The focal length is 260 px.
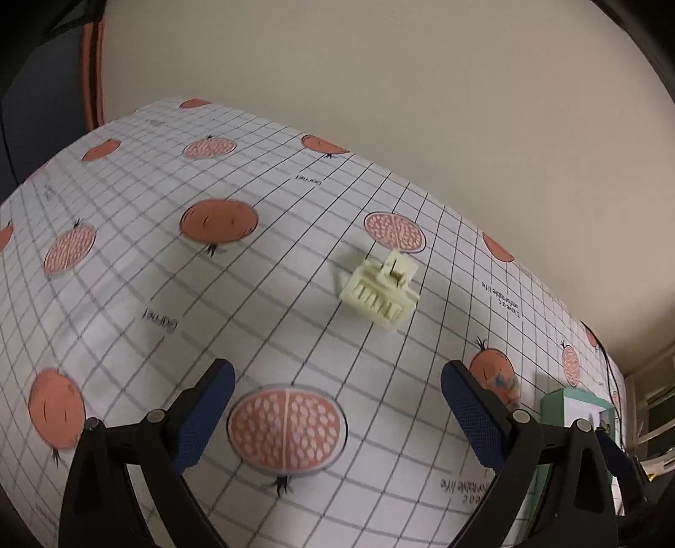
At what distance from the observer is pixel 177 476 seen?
0.135ft

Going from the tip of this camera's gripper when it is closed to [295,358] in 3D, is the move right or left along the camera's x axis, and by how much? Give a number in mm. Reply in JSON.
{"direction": "left", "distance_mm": 26}

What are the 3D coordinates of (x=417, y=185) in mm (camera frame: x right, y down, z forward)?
(116, -149, 335)

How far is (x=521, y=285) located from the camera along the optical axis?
0.29 meters

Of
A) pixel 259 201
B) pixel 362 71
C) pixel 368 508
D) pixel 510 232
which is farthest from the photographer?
pixel 510 232

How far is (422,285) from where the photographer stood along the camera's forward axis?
23.5 cm

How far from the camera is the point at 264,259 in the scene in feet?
0.66

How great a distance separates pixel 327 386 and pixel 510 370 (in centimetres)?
18.9

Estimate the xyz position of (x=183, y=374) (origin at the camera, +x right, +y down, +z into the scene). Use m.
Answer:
(-0.096, 0.053, 0.137)

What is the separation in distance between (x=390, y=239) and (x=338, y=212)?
2.33 inches

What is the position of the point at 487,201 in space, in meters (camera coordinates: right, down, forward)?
(0.226, -0.132, 0.323)

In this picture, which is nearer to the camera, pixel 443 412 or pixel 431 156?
pixel 443 412

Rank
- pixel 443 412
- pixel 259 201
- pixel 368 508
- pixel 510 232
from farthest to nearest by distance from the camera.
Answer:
1. pixel 510 232
2. pixel 259 201
3. pixel 443 412
4. pixel 368 508

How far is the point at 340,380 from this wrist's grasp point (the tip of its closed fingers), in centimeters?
4.3

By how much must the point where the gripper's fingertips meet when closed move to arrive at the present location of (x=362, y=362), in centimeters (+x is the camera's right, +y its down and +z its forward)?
(1.9, 1.6, 4.7)

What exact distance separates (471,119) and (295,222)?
0.29 metres

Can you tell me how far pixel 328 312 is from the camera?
192 mm

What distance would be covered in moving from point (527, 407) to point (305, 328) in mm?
236

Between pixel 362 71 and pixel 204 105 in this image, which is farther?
pixel 204 105

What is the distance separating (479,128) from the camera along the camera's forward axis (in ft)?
0.88

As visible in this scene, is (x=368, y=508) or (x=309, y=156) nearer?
(x=368, y=508)

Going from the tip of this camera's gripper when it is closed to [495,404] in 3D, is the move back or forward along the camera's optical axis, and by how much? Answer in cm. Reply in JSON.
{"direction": "back", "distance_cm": 6.0}

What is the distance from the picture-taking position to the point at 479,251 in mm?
298

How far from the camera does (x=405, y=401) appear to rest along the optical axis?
0.17 m

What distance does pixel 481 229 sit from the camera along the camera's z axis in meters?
0.35

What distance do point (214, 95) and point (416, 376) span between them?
0.56 m

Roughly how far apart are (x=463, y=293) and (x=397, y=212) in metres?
0.12
